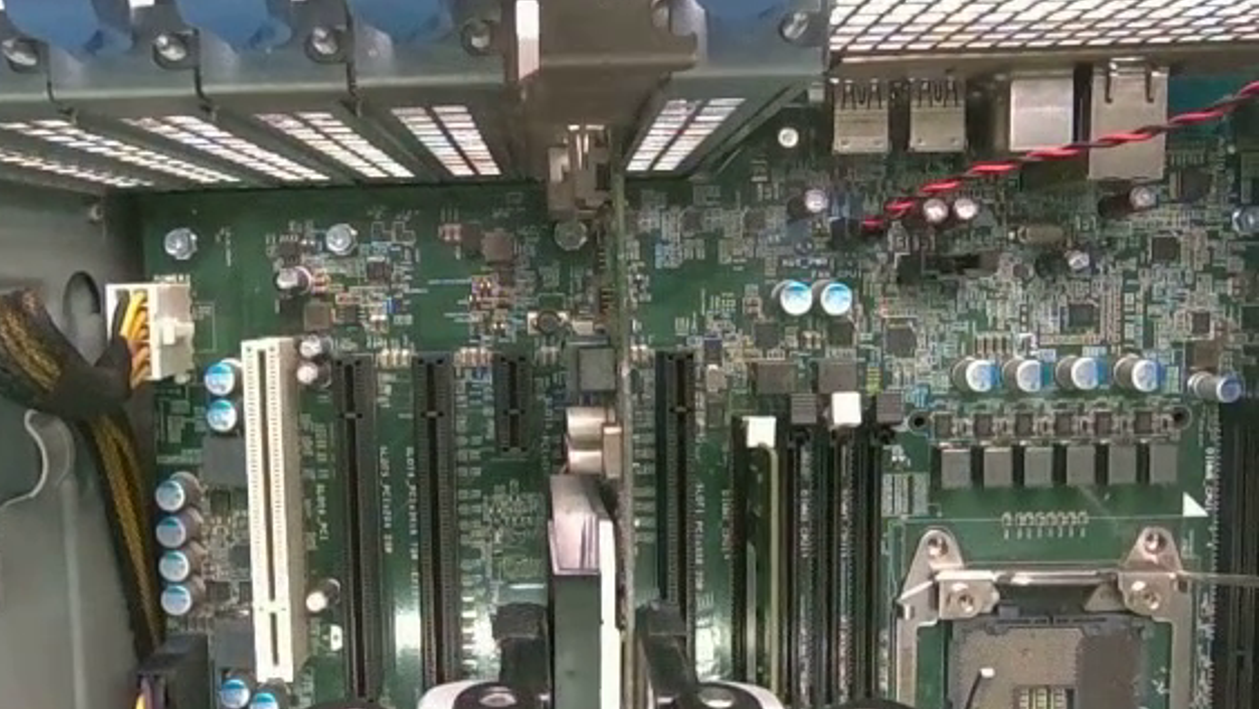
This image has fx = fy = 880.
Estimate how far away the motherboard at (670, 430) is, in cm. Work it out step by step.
Actual size ~ 27.2 cm
Opposite edges: (160, 390), (1219, 474)
Size in pixels = sqrt((1219 - 160)**2 + (474 - 390)**2) = 1062 px
Distance from the camera = focal length * actual size / size in pixels = 880 * 27.2 / 1062 = 22.5 cm
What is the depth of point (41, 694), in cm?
19.1
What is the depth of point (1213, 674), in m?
0.226
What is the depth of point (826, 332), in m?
0.222
